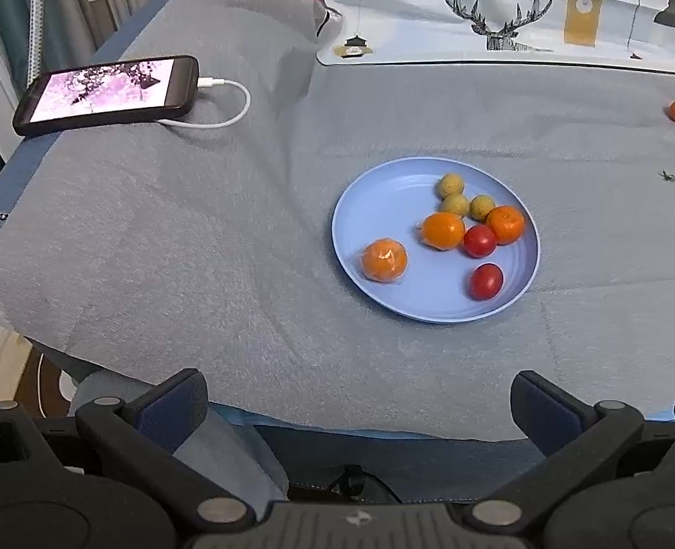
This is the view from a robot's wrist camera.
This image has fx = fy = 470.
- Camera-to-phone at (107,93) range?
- 13.1 inches
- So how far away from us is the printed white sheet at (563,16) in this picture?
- 24.9 inches
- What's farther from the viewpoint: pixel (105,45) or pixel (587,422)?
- pixel (105,45)
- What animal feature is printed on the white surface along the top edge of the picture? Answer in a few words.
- A deer's antlers
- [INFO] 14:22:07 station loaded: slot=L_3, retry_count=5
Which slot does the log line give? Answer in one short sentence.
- The log line gives the slot as L_3.
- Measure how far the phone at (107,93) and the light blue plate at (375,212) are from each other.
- 10.9 inches
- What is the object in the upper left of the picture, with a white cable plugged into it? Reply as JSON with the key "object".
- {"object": "phone"}
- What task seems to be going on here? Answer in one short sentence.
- A gripper seems to be picking up or placing small fruits on a plate.
